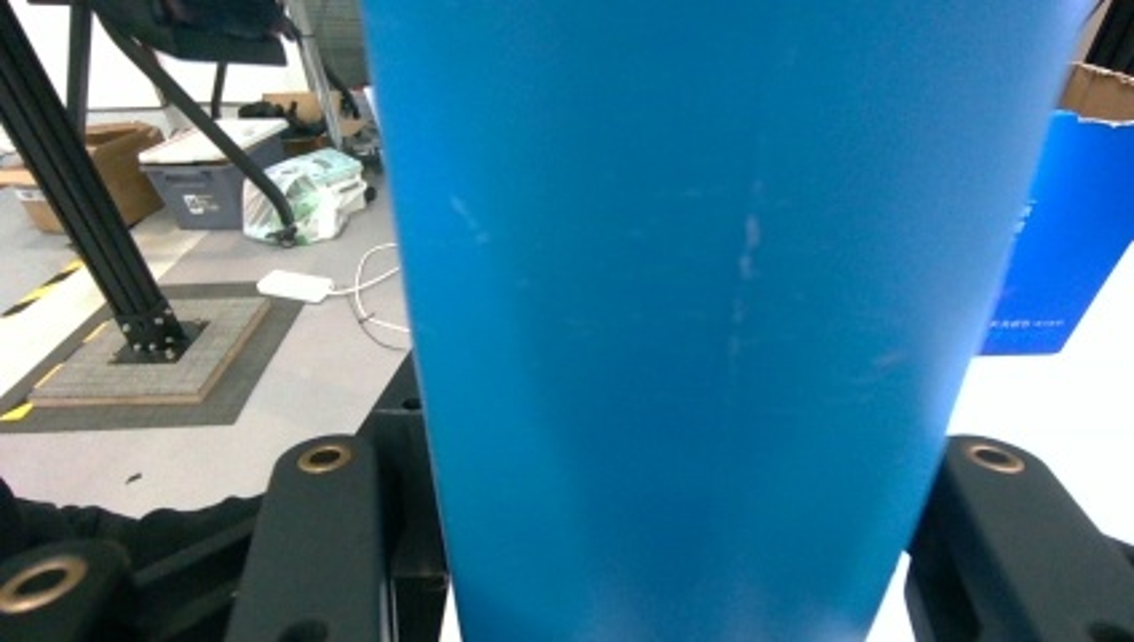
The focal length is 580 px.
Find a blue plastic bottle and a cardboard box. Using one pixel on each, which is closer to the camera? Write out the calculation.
Blue plastic bottle: at (710, 180), depth: about 4.0 cm
Cardboard box: at (116, 140), depth: about 221.7 cm
Compare the depths: 4.0 < 221.7
Closer to the camera: blue plastic bottle
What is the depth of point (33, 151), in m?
1.158
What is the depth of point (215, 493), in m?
1.134
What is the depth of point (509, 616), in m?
0.068
